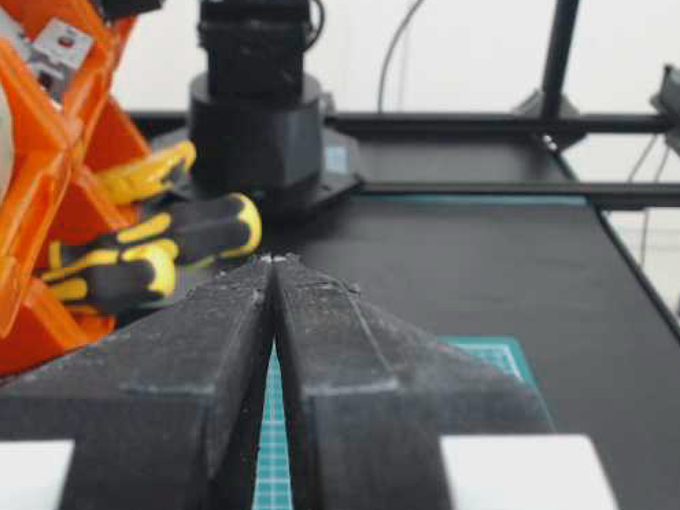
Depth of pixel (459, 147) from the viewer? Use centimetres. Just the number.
94
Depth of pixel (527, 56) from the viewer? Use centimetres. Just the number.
202
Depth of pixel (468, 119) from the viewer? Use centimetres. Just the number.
97
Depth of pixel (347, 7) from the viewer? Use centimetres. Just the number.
191
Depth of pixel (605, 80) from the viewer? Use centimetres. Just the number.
200
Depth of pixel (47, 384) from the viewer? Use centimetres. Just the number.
8
